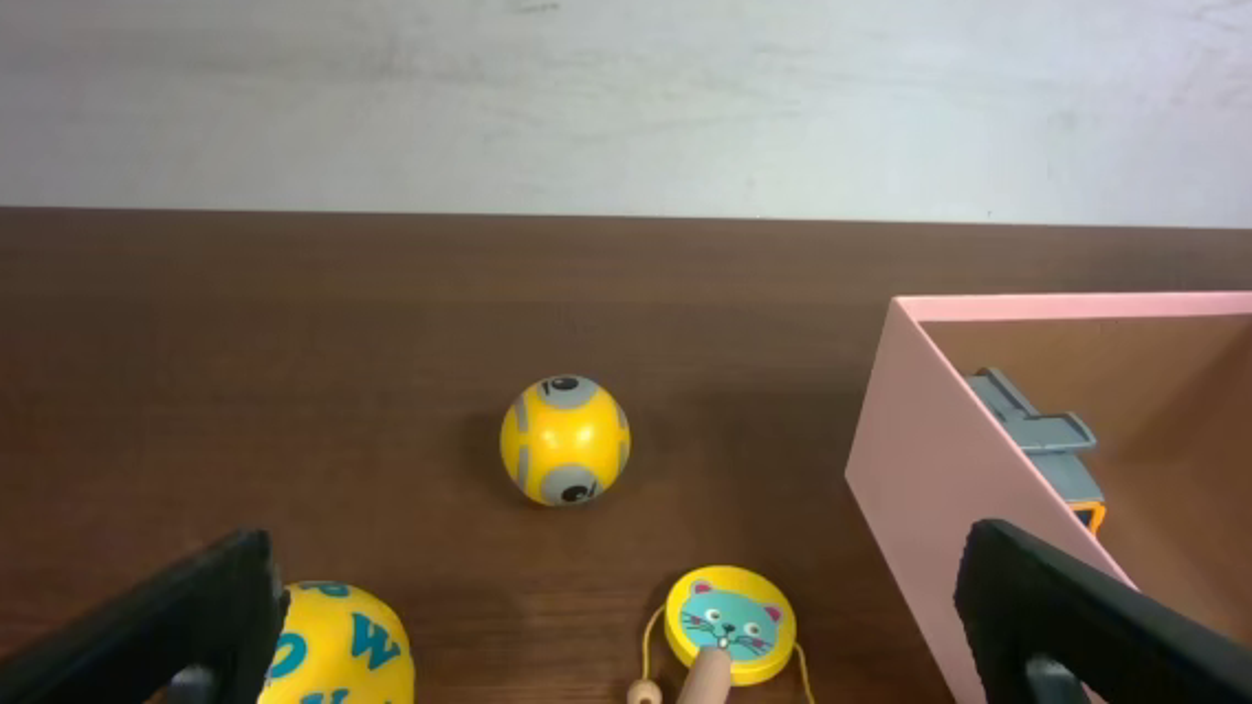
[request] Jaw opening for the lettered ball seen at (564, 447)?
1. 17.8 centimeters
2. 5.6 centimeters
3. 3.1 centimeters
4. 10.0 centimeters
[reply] 2
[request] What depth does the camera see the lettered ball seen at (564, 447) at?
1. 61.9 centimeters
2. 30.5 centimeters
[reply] 2
